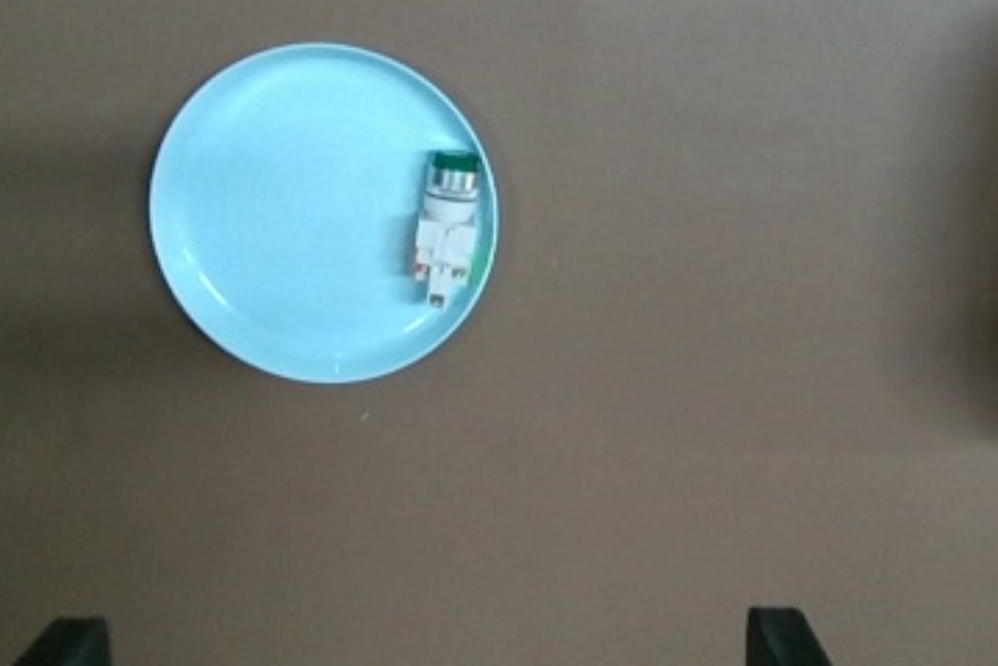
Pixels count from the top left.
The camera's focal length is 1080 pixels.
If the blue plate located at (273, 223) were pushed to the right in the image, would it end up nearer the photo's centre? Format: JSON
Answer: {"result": "yes"}
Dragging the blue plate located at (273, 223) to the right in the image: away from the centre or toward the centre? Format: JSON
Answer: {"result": "toward the centre"}
